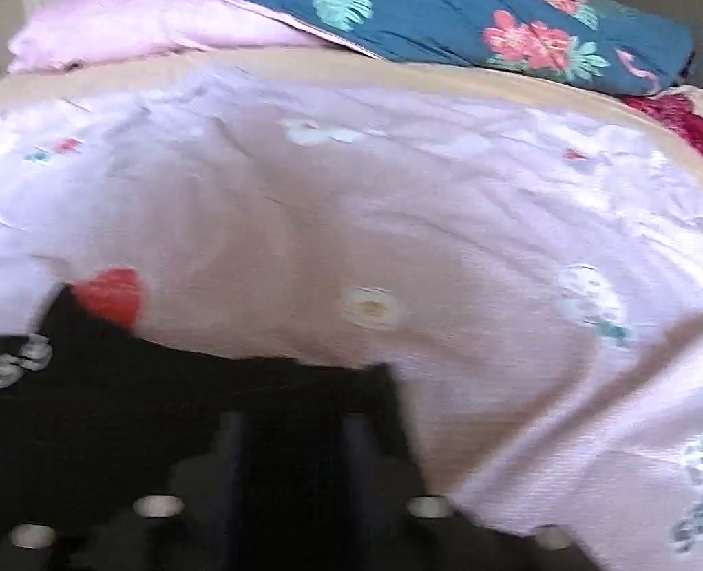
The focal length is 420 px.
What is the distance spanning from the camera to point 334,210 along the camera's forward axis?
0.934ft

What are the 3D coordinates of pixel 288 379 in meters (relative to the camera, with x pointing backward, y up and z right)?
(-0.170, -0.039, -0.026)

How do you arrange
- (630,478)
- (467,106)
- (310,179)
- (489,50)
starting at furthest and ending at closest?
(489,50)
(467,106)
(310,179)
(630,478)

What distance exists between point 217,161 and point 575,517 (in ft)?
1.129

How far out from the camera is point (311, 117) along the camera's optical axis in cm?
38.5

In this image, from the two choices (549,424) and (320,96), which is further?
(320,96)

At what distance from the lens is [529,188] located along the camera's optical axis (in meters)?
0.323

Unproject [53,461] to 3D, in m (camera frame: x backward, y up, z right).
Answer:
(-0.124, -0.068, -0.116)

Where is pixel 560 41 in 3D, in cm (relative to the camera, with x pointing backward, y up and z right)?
(-68.8, 50.5, 44.5)

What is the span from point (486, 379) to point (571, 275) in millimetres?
116

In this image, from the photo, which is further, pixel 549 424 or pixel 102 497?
pixel 549 424

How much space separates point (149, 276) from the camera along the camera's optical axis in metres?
0.226

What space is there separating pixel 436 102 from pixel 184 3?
2.280 ft

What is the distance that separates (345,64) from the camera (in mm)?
661

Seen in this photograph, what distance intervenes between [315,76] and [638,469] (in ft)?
2.033

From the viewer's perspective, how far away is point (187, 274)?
0.231 m

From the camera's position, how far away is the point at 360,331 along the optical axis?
21.0cm

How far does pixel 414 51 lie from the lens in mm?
708

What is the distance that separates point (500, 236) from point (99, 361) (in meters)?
0.251

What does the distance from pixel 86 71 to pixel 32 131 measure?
525 mm

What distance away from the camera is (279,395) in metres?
0.160

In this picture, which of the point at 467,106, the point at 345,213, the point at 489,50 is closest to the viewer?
the point at 345,213

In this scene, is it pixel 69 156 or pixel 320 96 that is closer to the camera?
pixel 69 156
